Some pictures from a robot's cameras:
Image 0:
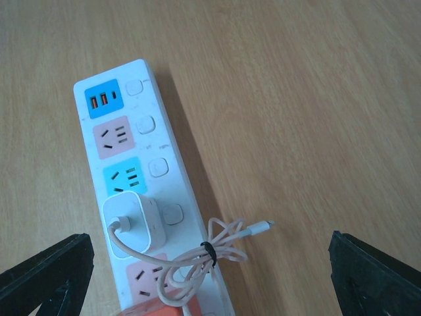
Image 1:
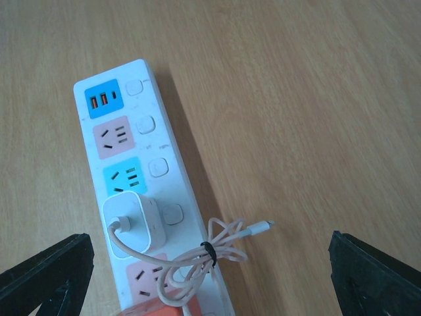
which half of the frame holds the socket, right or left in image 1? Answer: Left.
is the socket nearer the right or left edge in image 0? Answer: Left.
